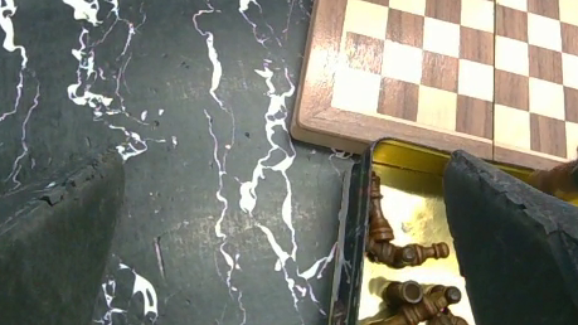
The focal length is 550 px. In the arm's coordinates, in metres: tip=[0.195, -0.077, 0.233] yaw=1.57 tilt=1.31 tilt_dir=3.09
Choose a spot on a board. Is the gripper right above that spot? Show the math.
Board: pixel (476, 53)
Going straight down, the gripper lands at: (221, 267)
Gap right in the picture ≈ 0.186 m
Gap up in the picture ≈ 0.159 m
Picture right, in the arm's axes = (cos(yaw), sin(yaw)) = (cos(1.57), sin(1.57)) = (0.001, 1.000)
Picture up, in the arm's axes = (-sin(yaw), cos(yaw)) = (-1.000, 0.001)
Move = gap right · picture right + gap up · picture up = 0.186 · (0.001, 1.000) + 0.159 · (-1.000, 0.001) = (-0.159, 0.186) m
Goal = tip + move = (0.195, -0.077) + (-0.159, 0.186) = (0.036, 0.109) m
Length of the move = √((-0.159)² + 0.186²) = 0.245 m
Lined up (within 0.02 m)? 0.245 ≥ 0.02, so no
